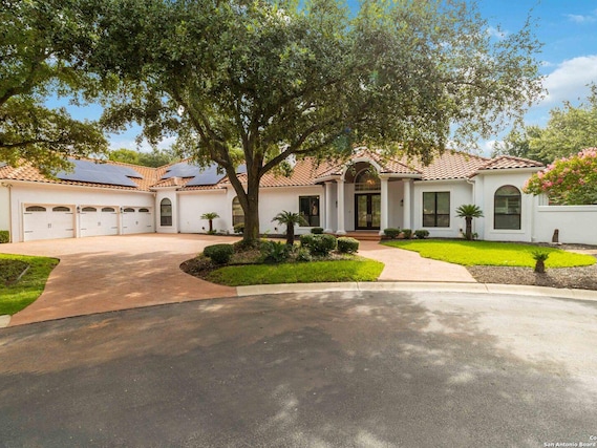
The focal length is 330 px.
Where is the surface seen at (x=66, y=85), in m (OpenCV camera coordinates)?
(-7.06, -4.22, 9.95)

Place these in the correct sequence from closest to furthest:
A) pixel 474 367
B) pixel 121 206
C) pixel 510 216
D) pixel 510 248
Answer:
1. pixel 474 367
2. pixel 510 248
3. pixel 510 216
4. pixel 121 206

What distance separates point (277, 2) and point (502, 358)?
29.4 ft

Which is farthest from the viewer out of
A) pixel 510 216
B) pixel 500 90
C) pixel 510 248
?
pixel 510 216

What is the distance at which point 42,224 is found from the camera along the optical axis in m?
19.3

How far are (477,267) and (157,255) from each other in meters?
11.7

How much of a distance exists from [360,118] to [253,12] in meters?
3.72

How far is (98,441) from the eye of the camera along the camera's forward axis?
2712 millimetres

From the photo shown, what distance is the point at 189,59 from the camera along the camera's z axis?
6.98 m

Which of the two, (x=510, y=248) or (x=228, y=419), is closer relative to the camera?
(x=228, y=419)

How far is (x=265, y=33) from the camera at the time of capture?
7.11 m

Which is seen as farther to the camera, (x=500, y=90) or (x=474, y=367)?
(x=500, y=90)

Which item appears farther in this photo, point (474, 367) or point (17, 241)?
point (17, 241)

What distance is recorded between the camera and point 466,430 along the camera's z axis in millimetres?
2779

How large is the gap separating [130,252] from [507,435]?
1483 cm

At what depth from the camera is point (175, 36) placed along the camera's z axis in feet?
21.5

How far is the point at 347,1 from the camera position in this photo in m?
8.25

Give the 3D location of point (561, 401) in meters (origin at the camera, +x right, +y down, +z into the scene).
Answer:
(2.57, 1.73, 3.20)

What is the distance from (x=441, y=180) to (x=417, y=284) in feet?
37.6

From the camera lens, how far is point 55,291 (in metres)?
7.86

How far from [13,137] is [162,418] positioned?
12.4m

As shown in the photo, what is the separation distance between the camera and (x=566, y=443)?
8.70 feet

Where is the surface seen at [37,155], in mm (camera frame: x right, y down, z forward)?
(-9613, -2509, 12017)
